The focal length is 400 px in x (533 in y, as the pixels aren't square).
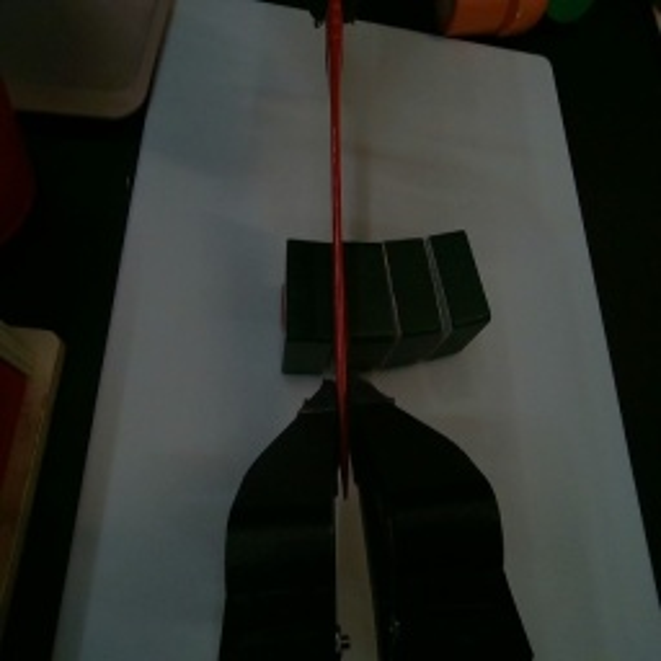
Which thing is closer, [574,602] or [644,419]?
[574,602]

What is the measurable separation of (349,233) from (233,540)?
0.149 m

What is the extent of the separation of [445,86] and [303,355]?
16.2cm

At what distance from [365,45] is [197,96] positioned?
102 millimetres

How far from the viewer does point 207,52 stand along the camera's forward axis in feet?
0.724

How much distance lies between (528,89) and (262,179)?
173mm

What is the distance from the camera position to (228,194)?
0.198 meters

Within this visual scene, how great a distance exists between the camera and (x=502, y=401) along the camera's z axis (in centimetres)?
18.7

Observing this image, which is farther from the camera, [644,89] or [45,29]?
[644,89]

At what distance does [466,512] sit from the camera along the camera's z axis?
0.073 m

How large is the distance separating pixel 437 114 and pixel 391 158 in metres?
0.040

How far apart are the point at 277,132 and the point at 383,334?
0.111m

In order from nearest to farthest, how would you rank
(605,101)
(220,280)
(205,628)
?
(205,628), (220,280), (605,101)

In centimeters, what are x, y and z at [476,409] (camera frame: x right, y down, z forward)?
(6.8, 2.5, 18.5)

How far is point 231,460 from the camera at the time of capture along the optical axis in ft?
0.538

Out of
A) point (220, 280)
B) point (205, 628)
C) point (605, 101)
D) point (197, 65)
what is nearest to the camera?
point (205, 628)

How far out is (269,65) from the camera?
8.80 inches

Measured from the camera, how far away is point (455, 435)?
180 mm

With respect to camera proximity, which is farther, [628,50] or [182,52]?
[628,50]

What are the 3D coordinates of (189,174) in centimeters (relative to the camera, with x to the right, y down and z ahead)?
(-7.0, -6.1, 19.8)

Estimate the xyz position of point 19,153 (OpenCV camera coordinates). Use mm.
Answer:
(-135, -60, 172)

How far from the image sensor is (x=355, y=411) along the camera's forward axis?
0.372 feet

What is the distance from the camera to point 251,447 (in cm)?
16.6
